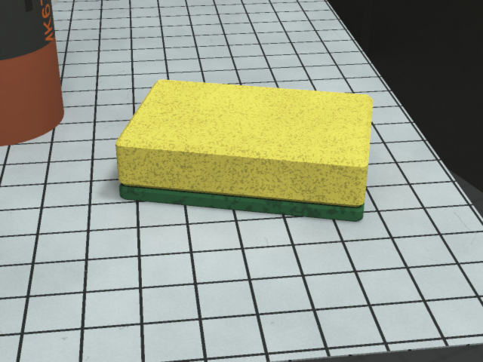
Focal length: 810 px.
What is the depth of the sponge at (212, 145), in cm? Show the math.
True size: about 9.5 cm
Opposite edges: (119, 138), (368, 158)
Apparent size = sqrt((368 - 119)^2 + (158 - 138)^2) = 250 px
Depth = focal length * true size / apparent size = 810 * 9.5 / 250 = 30.8 cm
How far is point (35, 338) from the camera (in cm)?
24.9
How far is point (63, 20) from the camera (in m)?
0.50
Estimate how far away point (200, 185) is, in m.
0.31
